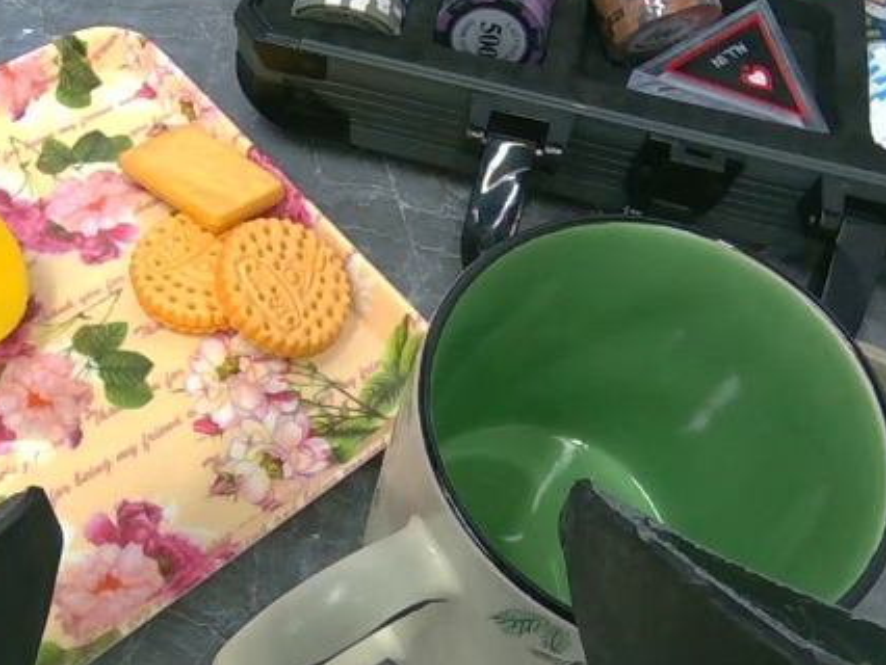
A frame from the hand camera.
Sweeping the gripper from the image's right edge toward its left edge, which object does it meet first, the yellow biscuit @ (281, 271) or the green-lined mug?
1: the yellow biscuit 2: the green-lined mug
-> 2
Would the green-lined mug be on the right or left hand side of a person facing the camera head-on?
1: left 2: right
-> 1
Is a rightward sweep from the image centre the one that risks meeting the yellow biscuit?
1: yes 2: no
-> 2
